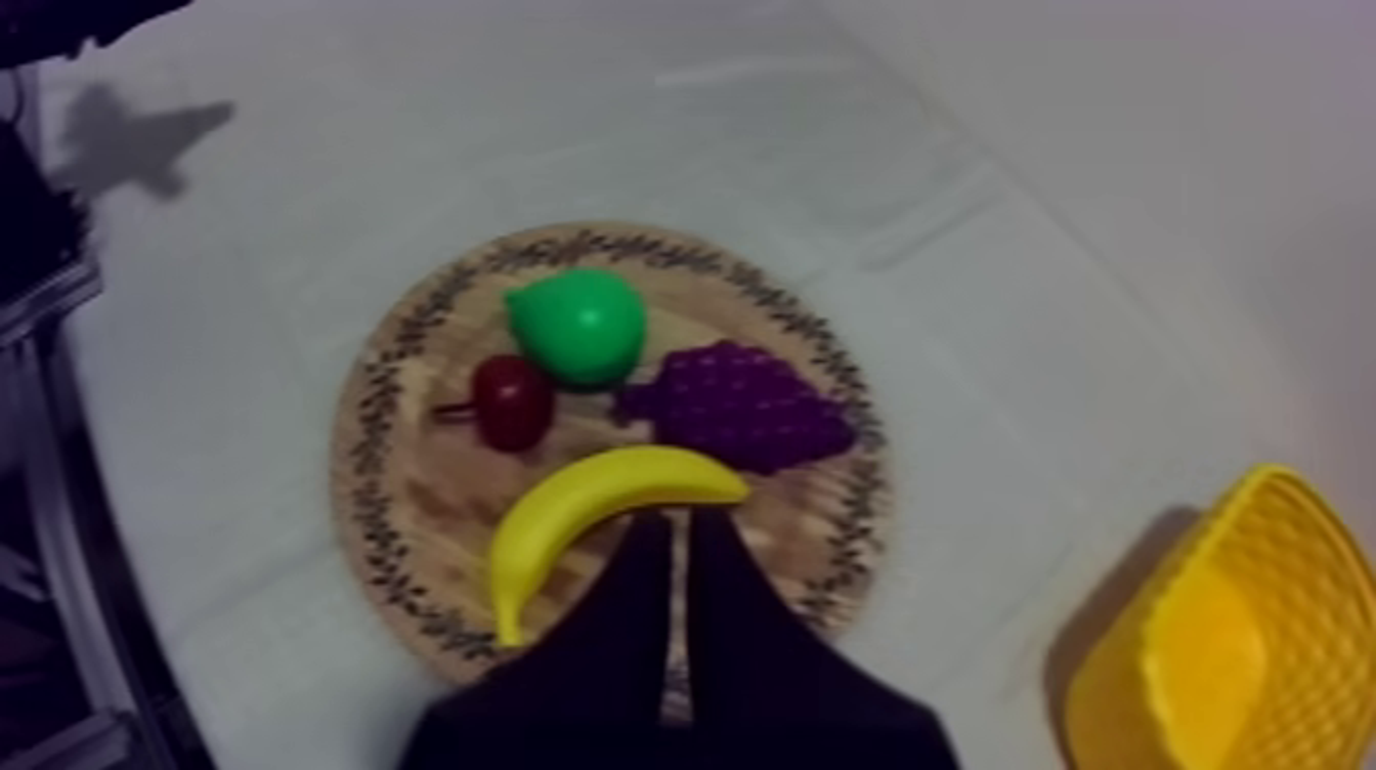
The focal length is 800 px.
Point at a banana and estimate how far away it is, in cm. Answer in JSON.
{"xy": [594, 502], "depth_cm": 37.5}
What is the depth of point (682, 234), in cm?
49.8
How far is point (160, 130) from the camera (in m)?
0.486
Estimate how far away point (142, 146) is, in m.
0.476
